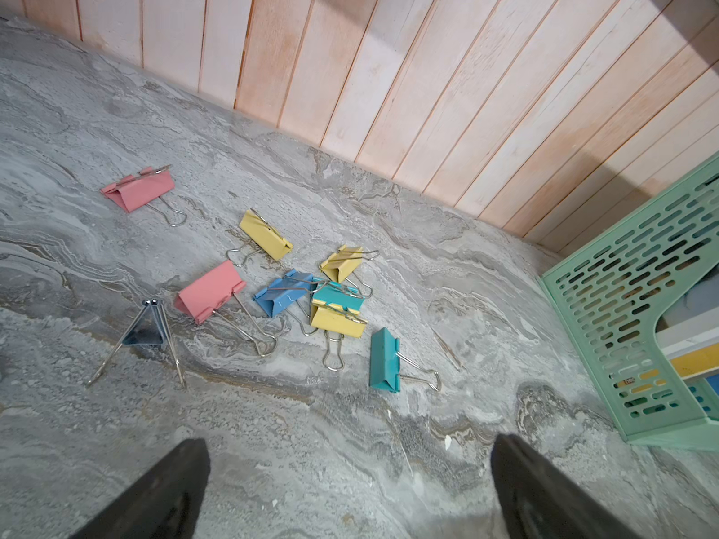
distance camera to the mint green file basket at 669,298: 39.5 cm
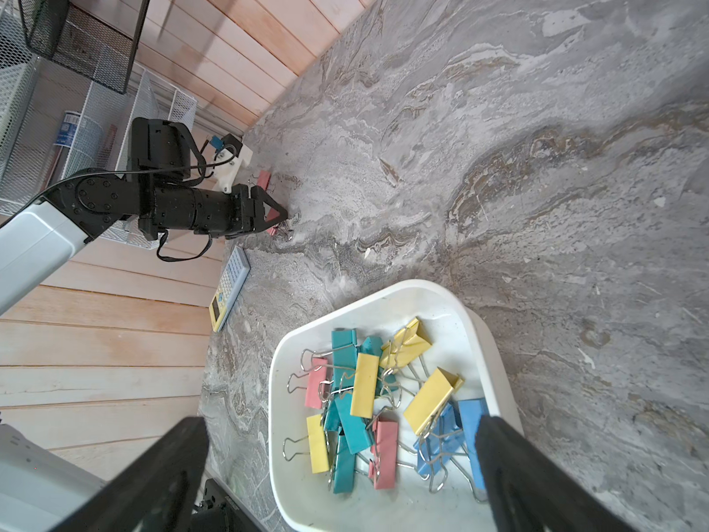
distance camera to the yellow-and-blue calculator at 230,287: 61.1 cm
